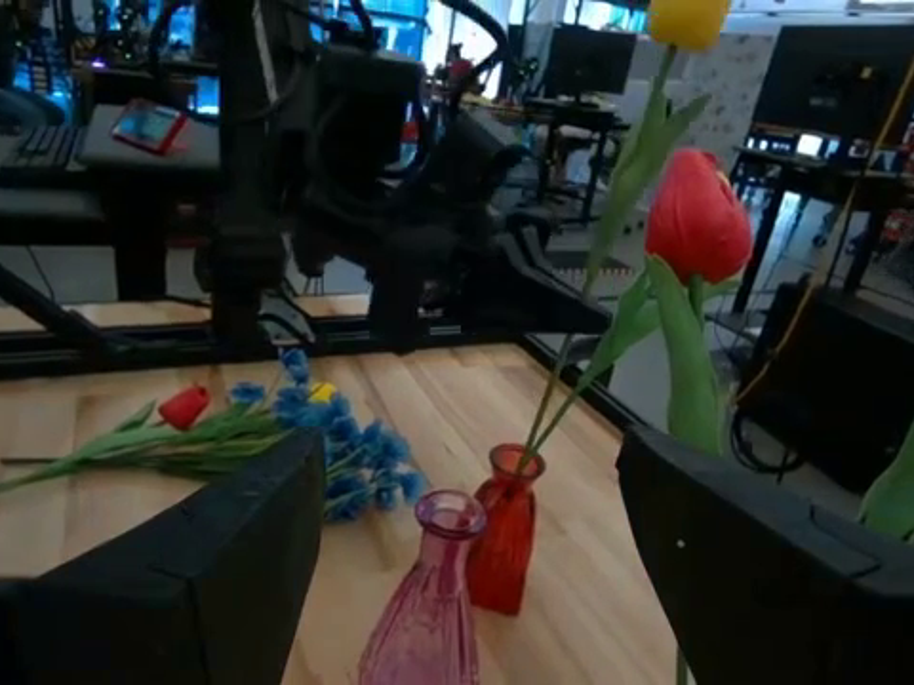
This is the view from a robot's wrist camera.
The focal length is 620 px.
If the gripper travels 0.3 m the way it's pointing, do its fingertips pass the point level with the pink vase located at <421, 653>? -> yes
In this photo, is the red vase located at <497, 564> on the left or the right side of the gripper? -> right
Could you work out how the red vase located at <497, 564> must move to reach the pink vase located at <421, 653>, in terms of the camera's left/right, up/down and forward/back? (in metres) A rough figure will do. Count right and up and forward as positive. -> -0.05, -0.01, -0.09
